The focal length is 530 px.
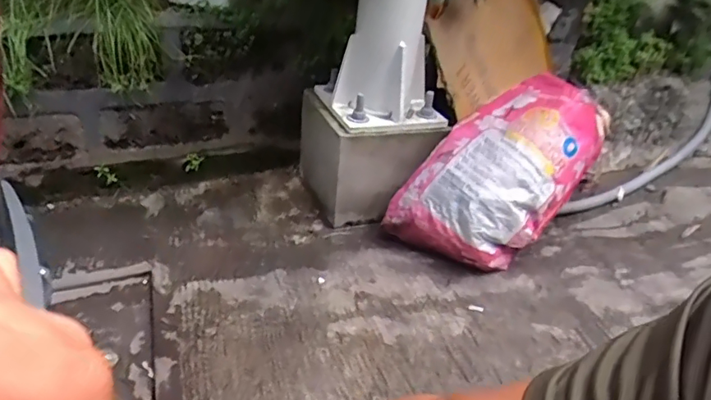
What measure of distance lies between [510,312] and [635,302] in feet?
1.021

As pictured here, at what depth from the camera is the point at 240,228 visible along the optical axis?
5.103ft

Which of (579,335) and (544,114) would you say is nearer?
(579,335)

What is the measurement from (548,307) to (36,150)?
1464 mm

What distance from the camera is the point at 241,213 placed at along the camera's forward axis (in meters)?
1.579

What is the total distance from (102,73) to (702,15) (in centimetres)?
228.0

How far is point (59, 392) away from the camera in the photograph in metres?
0.127

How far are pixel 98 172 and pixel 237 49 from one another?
566 millimetres

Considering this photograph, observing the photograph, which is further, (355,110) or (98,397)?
(355,110)

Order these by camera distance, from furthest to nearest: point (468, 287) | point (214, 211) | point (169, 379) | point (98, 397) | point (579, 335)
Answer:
point (214, 211), point (468, 287), point (579, 335), point (169, 379), point (98, 397)

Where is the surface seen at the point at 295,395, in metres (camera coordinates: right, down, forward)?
(-0.122, 0.397, 1.069)

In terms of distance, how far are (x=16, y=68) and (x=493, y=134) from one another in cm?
123.9

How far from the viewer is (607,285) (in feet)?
4.274

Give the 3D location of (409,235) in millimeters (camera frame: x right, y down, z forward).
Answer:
(146, 97, 1429)

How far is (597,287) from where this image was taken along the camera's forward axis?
1292 mm

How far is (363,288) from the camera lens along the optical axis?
1.331 meters

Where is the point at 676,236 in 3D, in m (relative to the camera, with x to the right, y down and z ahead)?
(0.939, 0.107, 1.545)

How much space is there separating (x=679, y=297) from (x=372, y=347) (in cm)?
80.0

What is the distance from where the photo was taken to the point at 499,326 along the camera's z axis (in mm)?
1223

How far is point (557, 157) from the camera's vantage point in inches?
56.17

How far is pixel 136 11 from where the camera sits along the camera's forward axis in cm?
141.6

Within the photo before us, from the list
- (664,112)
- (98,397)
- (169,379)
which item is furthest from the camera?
(664,112)

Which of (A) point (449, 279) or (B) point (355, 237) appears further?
(B) point (355, 237)
